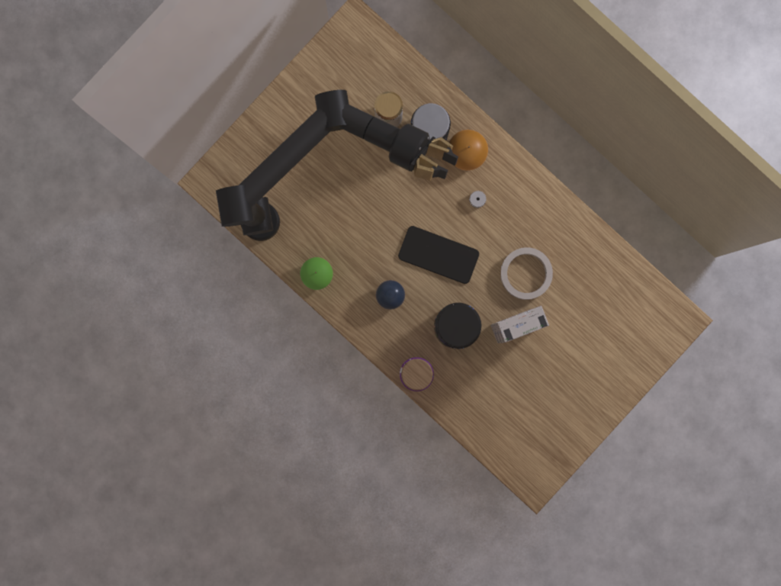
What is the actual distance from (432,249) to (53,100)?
1258 mm

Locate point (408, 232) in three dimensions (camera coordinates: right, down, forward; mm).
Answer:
(35, -117, 2850)

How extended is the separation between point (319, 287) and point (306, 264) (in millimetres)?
49

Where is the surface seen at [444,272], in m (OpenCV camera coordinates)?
(0.104, -0.041, 2.847)

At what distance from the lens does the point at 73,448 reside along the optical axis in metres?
3.589

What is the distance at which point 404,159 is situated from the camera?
2.511 metres

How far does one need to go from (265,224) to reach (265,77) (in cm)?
74.3

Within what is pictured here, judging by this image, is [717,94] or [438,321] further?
[717,94]

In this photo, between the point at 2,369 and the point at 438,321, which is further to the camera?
the point at 2,369

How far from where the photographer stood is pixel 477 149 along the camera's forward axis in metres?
2.795

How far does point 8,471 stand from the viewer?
3.586m

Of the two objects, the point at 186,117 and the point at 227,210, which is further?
the point at 186,117

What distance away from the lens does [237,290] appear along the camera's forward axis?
141.94 inches

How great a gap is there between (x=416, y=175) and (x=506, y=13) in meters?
0.826

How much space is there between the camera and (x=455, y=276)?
9.340ft

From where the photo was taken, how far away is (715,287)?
3.607 m

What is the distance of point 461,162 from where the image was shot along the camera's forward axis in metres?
2.805
